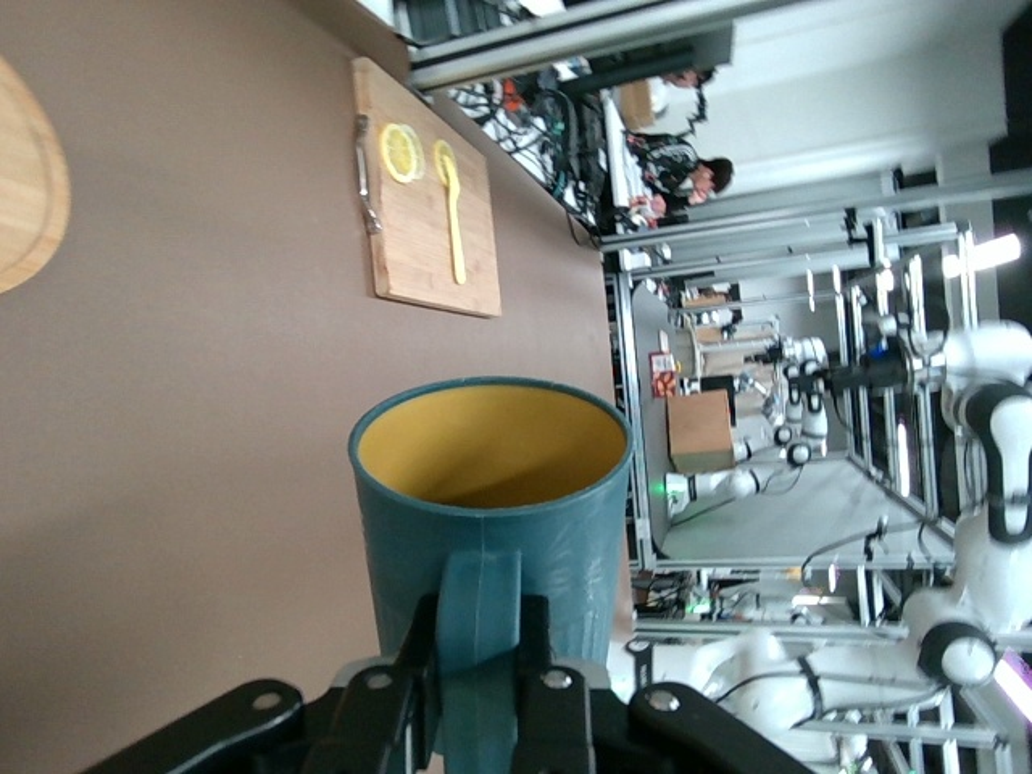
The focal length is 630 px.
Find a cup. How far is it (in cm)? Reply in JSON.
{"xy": [492, 476], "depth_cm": 20.7}
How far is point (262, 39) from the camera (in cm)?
49.3
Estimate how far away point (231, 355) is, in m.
0.434
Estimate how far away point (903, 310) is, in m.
1.005
